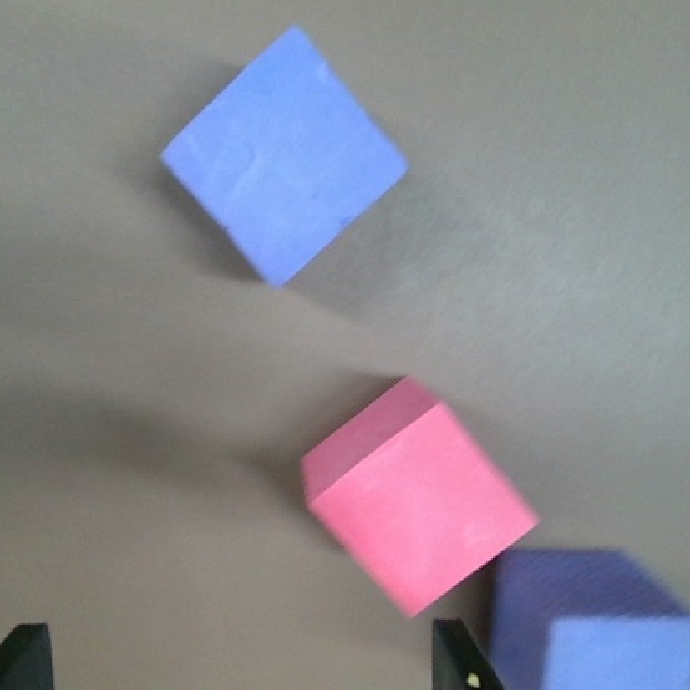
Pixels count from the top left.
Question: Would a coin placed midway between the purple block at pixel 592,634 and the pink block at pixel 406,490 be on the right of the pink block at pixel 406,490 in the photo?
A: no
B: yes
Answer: B: yes

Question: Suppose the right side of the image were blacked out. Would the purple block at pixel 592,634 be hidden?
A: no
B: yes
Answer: B: yes

